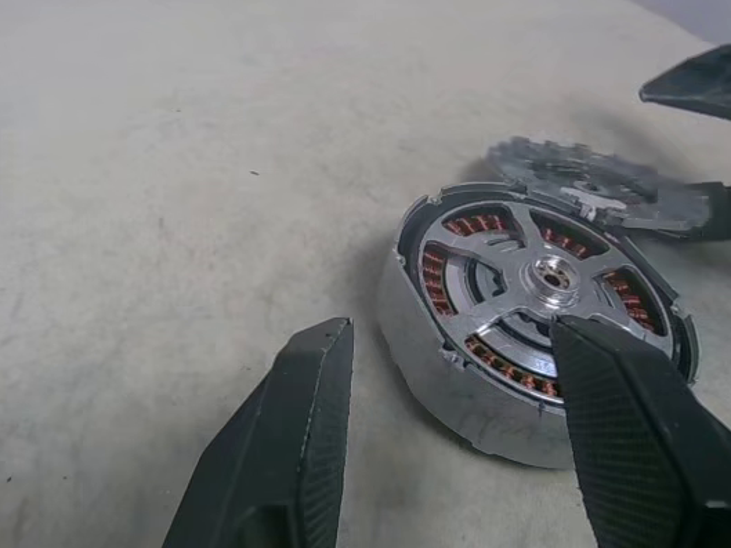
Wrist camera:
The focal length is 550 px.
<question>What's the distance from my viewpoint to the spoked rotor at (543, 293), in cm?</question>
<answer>14.2</answer>
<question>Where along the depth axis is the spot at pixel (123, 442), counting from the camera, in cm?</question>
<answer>11.4</answer>
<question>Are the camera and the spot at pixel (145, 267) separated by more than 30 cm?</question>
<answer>no</answer>
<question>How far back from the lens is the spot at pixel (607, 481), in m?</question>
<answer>0.076</answer>
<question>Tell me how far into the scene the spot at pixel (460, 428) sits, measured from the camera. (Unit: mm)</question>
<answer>126</answer>
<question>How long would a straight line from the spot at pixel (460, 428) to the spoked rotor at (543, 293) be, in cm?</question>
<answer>4.3</answer>
